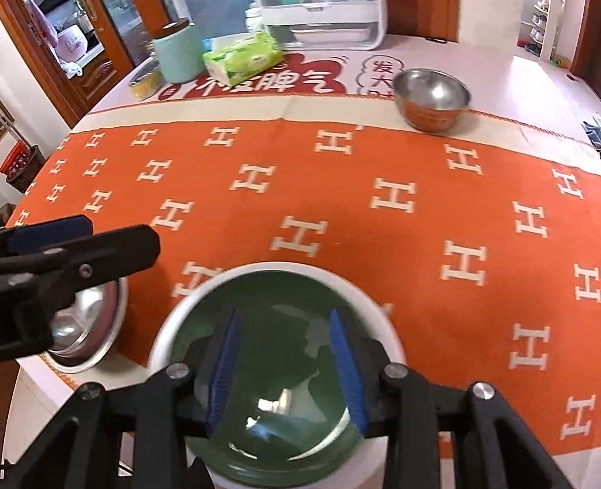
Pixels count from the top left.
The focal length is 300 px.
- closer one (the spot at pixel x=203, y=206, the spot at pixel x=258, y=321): spot at pixel x=258, y=321
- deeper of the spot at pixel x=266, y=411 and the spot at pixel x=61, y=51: spot at pixel x=61, y=51
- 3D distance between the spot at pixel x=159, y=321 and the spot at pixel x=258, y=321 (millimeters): 126
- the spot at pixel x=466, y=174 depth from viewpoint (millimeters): 321
